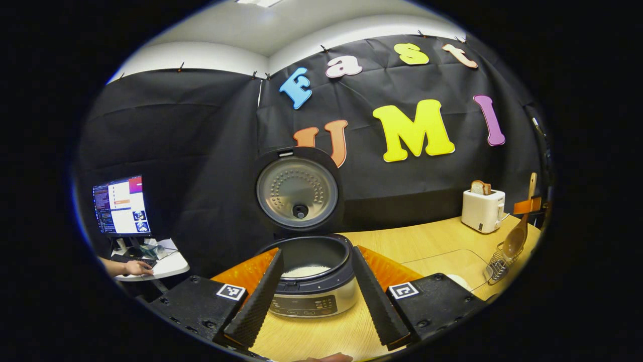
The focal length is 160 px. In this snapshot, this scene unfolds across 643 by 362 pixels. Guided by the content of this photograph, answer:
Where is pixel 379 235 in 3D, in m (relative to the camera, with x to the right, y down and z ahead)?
(0.249, 0.254, 0.615)

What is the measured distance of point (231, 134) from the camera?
81.8 cm

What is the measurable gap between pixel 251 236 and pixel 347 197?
2.006 feet

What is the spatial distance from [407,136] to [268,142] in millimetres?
747

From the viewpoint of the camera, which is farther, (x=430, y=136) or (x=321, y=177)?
(x=430, y=136)

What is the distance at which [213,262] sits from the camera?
0.665m

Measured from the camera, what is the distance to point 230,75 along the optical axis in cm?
75.7

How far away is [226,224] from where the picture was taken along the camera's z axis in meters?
0.759

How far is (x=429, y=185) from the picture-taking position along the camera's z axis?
557 mm

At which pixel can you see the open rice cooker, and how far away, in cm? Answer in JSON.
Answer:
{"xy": [313, 281], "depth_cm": 18.5}

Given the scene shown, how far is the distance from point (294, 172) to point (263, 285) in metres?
0.279

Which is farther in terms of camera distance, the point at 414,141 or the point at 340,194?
the point at 414,141

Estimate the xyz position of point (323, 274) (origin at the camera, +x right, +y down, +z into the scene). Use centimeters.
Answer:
(0.5, 15.2, 19.7)

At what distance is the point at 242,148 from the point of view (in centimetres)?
85.9

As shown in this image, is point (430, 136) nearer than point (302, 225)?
No

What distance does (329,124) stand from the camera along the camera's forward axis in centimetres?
76.2

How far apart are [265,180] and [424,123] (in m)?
0.655

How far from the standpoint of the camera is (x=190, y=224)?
24.60 inches
